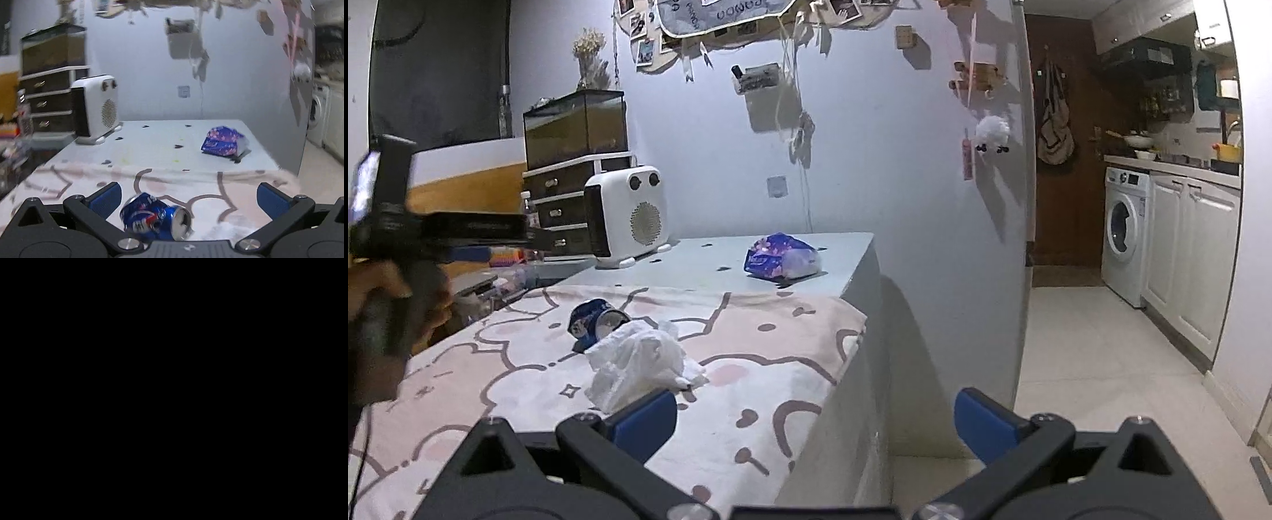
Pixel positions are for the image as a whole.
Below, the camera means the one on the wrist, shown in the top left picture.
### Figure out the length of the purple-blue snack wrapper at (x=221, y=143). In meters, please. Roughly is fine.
Somewhere around 0.13 meters.

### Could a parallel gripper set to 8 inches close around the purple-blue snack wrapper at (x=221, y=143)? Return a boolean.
True

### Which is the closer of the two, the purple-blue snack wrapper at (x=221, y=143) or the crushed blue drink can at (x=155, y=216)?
The crushed blue drink can is nearer.

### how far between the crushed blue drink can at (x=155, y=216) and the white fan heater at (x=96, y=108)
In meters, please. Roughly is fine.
Approximately 0.52 meters.

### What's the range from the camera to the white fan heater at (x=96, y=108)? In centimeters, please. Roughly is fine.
I'd estimate 67 centimeters.

